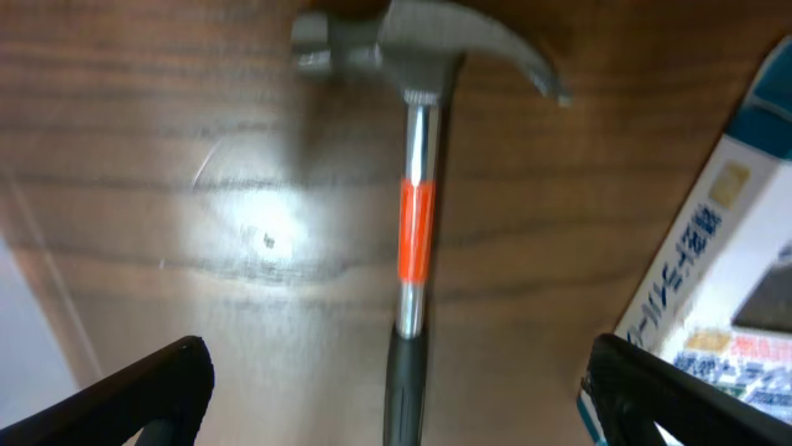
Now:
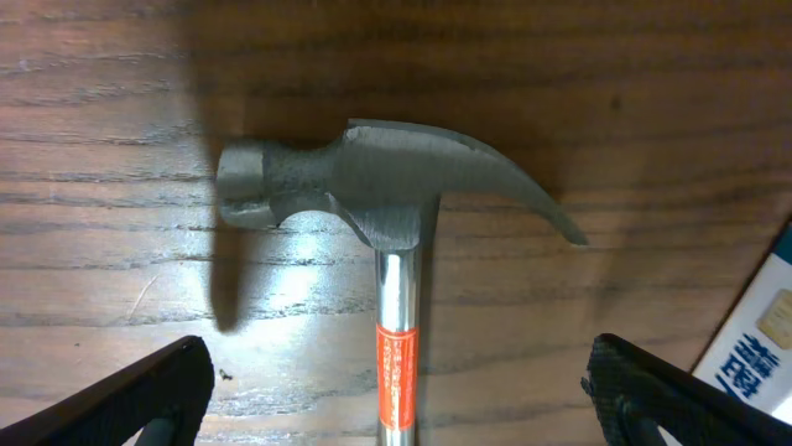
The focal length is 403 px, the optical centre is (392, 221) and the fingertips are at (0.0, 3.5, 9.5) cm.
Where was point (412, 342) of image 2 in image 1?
[430, 196]
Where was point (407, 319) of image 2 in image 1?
[428, 171]
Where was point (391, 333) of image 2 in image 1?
[414, 183]
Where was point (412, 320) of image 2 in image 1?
[431, 175]
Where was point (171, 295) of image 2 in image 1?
[232, 162]
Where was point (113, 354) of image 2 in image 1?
[177, 220]
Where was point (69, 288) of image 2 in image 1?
[149, 153]
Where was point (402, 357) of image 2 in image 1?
[421, 209]
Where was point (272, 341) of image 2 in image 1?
[311, 209]
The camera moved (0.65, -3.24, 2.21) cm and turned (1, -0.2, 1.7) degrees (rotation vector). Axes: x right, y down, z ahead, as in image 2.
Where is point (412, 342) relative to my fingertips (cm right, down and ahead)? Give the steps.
Match in image 1: (430, 196)
Lens distortion: small
Corrected for the turn = (430, 196) rotated by (-1, 0.2, -1.7) degrees = (431, 202)
Parallax in y = 202 - 342 = -140 px
Pixels from centre = 202 - 221 = -19 px
Depth = (focal length * move down - pixels from centre * move ahead) / parallax = (403 * (-3.24) - (-19) * 2.21) / (-140) = (-1305.72 - (-41.99)) / (-140) = -1263.73 / (-140) = 9.0 cm
Right of the camera = (x - centre x) * depth / focal length = (412 - 392) * 9.0 / 403 = 0.4 cm
Down from the camera = (y - centre y) * depth / focal length = (342 - 221) * 9.0 / 403 = 2.7 cm
Offset = (right, down, depth) - fingertips = (0.4, 2.7, 9.0) - (0.0, 3.5, 9.5) = (0.4, -0.8, -0.5) cm
If I closed now, would that point be between the fingertips? yes
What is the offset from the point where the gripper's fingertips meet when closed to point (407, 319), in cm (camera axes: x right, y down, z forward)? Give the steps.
Match in image 1: (428, 171)
Lens distortion: small
Corrected for the turn = (428, 171) rotated by (-1, 0.2, -1.7) degrees = (428, 177)
Parallax in y = 177 - 319 = -142 px
Pixels from centre = 177 - 221 = -44 px
Depth = (focal length * move down - pixels from centre * move ahead) / parallax = (403 * (-3.24) - (-44) * 2.21) / (-142) = (-1305.72 - (-97.24)) / (-142) = -1208.48 / (-142) = 8.5 cm
Right of the camera = (x - centre x) * depth / focal length = (407 - 392) * 8.5 / 403 = 0.3 cm
Down from the camera = (y - centre y) * depth / focal length = (319 - 221) * 8.5 / 403 = 2.1 cm
Offset = (right, down, depth) - fingertips = (0.3, 2.1, 8.5) - (0.0, 3.5, 9.5) = (0.3, -1.4, -1.0) cm
If I closed now, would that point be between the fingertips? maybe
